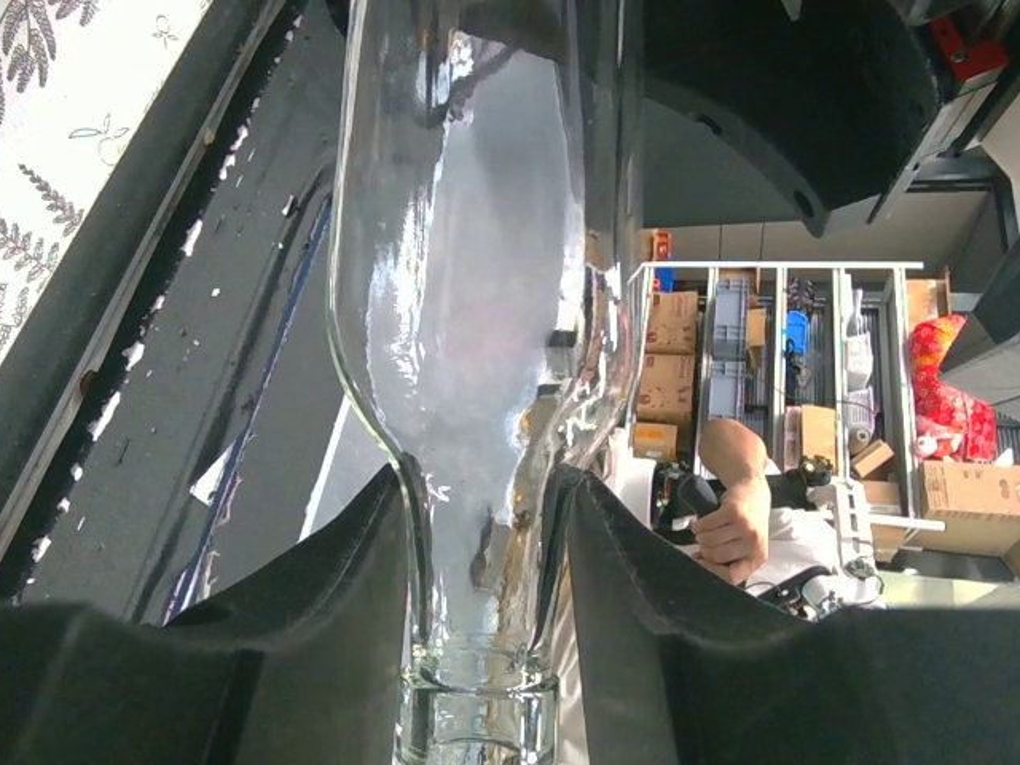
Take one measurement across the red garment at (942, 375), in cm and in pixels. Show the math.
True size ≈ 75.6 cm
Edge pixels: (926, 322), (970, 461)
Apparent size = √((970 − 926)² + (461 − 322)²) = 146 px
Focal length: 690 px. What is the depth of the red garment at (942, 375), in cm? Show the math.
Depth = focal length × true size / apparent size = 690 × 75.6 / 146 = 357.3 cm
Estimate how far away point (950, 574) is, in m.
3.454
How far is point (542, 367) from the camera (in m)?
0.114
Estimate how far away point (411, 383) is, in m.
0.112
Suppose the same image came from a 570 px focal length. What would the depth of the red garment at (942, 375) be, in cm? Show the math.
Depth = focal length × true size / apparent size = 570 × 75.6 / 146 = 295.2 cm
